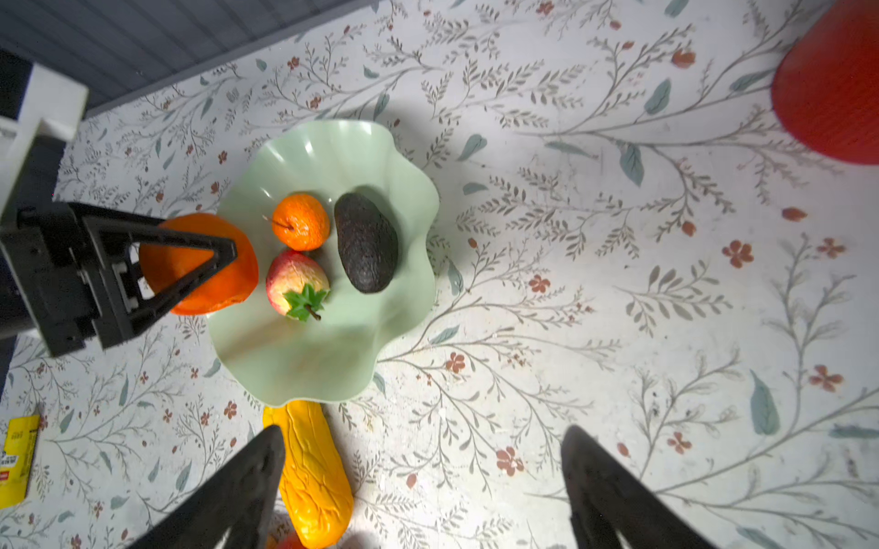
### If the ridged yellow fruit at pixel (316, 488) is pushed straight away from the round orange fruit at pixel (166, 261), which way does the ridged yellow fruit at pixel (316, 488) slide in the image, left or right?
Right.

### Pulling a string tight with the round orange fruit at pixel (166, 261) as the anchor and the ridged yellow fruit at pixel (316, 488) as the far end, which way does it stretch in the image, right or left?
Right.

### If you swept your eyes up from the bottom edge of the picture, which of the round orange fruit at pixel (166, 261) or the ridged yellow fruit at pixel (316, 488) would you come to first?
The ridged yellow fruit.

